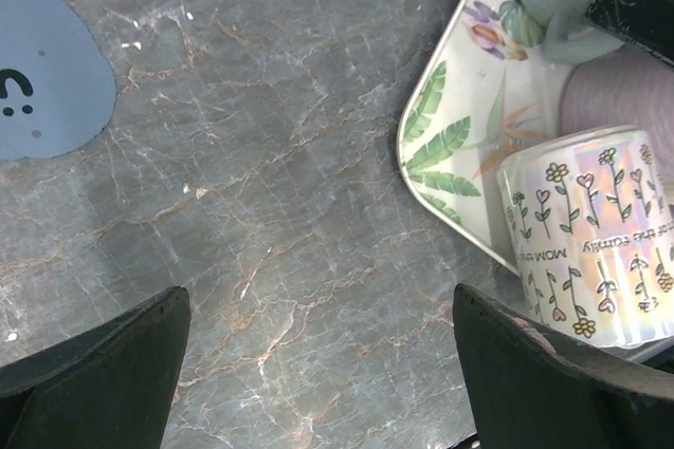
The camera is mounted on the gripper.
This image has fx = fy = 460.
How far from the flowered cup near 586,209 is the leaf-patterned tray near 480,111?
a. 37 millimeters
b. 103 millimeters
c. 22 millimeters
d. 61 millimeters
b.
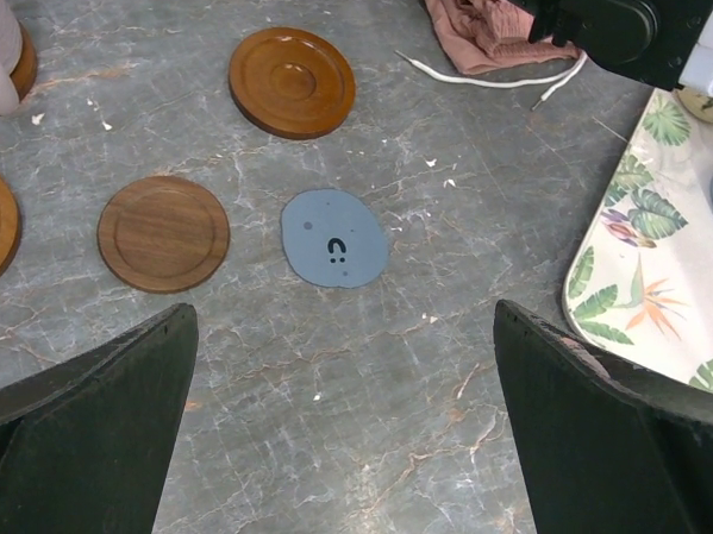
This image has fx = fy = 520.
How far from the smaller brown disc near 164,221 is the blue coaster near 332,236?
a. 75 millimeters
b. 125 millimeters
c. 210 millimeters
b.
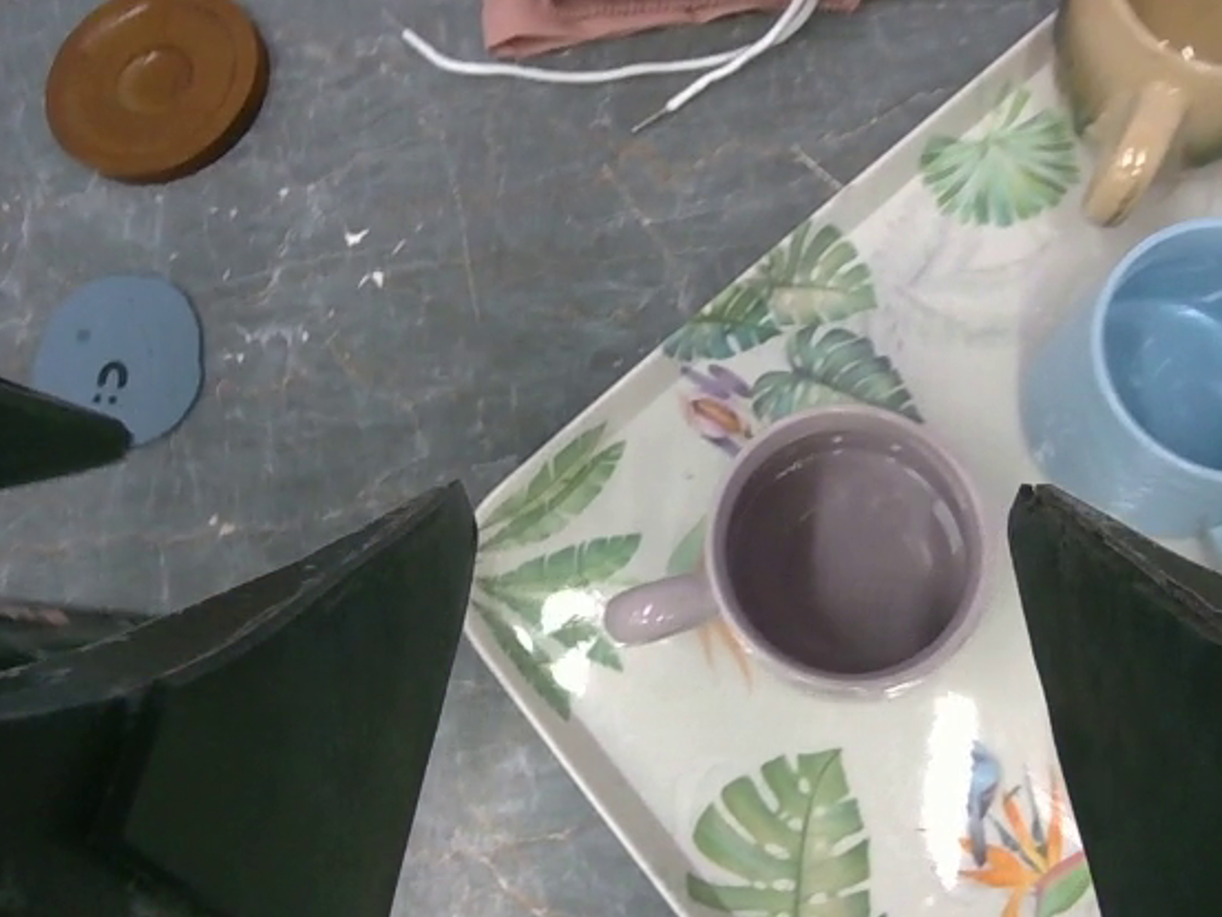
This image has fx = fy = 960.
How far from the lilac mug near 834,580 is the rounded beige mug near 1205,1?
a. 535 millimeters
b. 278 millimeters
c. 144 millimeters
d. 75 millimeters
b.
